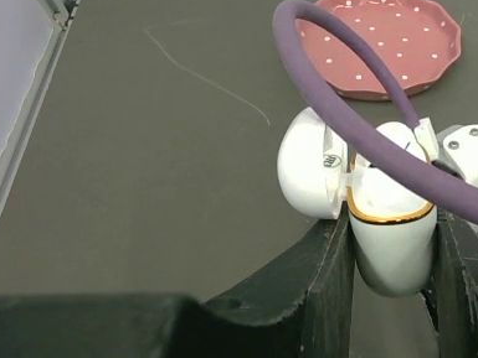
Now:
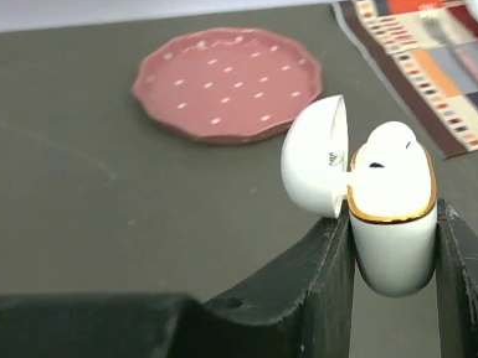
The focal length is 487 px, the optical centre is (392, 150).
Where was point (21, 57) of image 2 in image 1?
[198, 10]
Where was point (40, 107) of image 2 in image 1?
[211, 55]
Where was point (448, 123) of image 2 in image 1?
out of view
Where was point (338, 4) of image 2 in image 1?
out of view
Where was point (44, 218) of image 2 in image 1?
[212, 152]
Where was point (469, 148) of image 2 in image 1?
out of view
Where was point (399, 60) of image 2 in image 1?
out of view
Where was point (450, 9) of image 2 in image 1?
out of view
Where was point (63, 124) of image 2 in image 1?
[229, 71]
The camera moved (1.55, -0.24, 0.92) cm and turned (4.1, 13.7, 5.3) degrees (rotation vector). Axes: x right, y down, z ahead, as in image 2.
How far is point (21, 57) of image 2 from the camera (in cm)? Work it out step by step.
Same point in image 1: (198, 10)
Lens distortion: too large to triangulate
Depth ≈ 54.3 cm
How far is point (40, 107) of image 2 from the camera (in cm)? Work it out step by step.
Same point in image 1: (211, 55)
Lens distortion: too large to triangulate
Depth ≈ 49.3 cm
